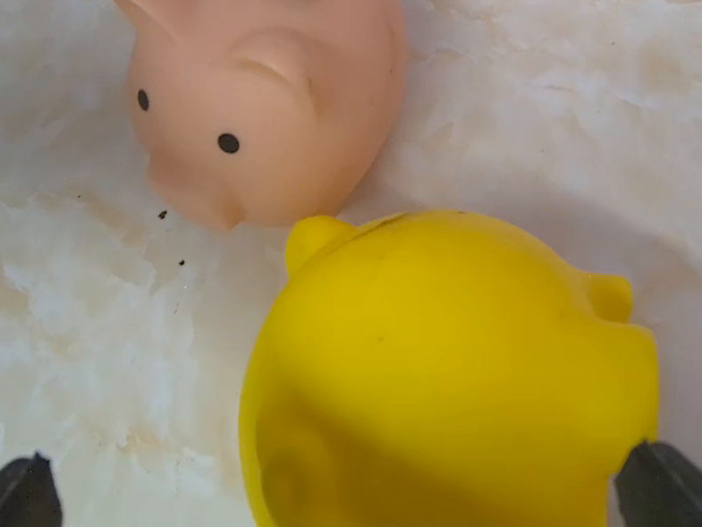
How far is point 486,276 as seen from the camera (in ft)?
0.469

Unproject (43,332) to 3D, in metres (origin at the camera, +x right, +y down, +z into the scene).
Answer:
(-0.131, 0.025, 0.263)

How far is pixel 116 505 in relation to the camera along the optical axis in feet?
0.780

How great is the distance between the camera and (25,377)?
256 mm

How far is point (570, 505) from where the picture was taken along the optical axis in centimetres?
13.5

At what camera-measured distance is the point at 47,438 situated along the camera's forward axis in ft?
0.812

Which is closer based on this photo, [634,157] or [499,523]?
[499,523]

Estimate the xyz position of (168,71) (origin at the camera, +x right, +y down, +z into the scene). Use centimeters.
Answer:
(-6.1, -6.0, 19.2)

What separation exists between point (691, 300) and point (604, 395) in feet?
0.477

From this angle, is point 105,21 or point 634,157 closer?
point 634,157

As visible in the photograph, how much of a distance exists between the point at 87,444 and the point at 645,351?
20.3cm

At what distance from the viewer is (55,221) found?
0.923ft

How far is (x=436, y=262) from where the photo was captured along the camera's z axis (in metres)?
0.145

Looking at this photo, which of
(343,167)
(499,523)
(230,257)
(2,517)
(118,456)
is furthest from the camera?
(230,257)

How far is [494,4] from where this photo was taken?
1.028ft

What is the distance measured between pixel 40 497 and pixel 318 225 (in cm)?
10.6

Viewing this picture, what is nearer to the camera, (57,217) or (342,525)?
(342,525)

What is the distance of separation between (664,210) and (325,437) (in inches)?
7.80

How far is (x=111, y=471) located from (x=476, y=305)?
0.169 meters

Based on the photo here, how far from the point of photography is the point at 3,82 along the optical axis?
313 millimetres

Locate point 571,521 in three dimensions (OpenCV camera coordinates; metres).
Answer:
(0.045, 0.047, 0.136)

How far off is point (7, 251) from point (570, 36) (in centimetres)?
29.4

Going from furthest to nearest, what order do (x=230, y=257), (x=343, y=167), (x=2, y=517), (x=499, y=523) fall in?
(x=230, y=257)
(x=343, y=167)
(x=499, y=523)
(x=2, y=517)
